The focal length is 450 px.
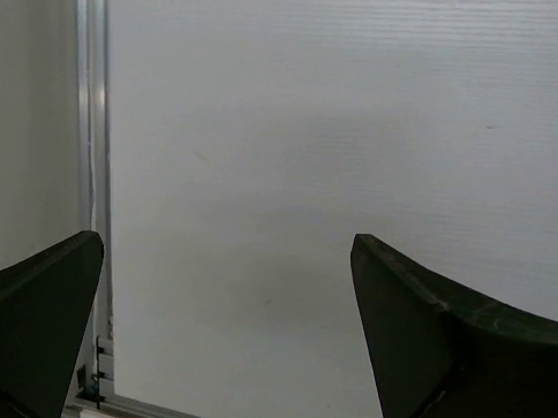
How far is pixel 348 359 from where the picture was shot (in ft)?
1.277

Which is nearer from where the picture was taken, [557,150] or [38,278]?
[38,278]

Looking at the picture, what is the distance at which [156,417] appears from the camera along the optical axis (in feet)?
1.485

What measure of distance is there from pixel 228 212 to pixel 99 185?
13.3 centimetres

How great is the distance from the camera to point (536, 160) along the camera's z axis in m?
0.322

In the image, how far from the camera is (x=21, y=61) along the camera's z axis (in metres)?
0.359

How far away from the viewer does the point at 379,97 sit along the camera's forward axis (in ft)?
1.097

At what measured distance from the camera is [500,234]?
0.339 metres

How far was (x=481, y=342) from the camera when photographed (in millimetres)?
72

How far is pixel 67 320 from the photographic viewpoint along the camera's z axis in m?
0.119

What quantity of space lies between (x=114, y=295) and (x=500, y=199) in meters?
0.344

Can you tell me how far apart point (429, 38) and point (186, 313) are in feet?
0.996

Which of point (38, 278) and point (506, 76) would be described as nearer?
point (38, 278)

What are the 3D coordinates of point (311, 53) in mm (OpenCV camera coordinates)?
(24, -116, 337)

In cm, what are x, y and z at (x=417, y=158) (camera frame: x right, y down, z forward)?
(10.1, -3.7, 33.9)

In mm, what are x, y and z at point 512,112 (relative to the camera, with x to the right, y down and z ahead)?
(158, -66, 318)

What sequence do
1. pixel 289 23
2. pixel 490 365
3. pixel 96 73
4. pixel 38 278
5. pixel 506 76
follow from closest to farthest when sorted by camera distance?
1. pixel 490 365
2. pixel 38 278
3. pixel 506 76
4. pixel 289 23
5. pixel 96 73

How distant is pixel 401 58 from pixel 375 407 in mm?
283

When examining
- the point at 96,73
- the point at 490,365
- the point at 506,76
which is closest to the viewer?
the point at 490,365

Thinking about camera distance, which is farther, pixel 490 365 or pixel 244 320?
pixel 244 320

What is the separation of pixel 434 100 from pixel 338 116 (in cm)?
6.8

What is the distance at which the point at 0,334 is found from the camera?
0.284 ft

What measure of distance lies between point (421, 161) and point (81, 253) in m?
0.269
